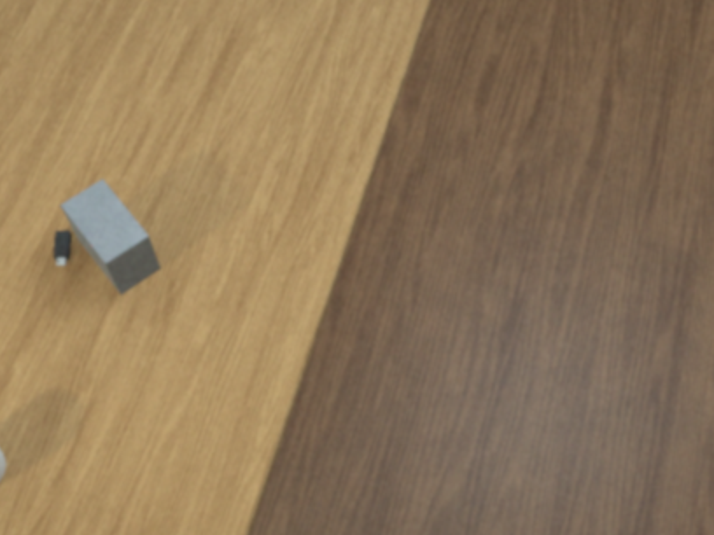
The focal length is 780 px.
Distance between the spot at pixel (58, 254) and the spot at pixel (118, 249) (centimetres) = 8.6 centimetres
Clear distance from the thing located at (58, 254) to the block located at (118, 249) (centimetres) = 0.6 centimetres
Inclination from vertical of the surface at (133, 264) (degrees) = 0°
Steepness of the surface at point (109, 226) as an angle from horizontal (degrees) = 0°
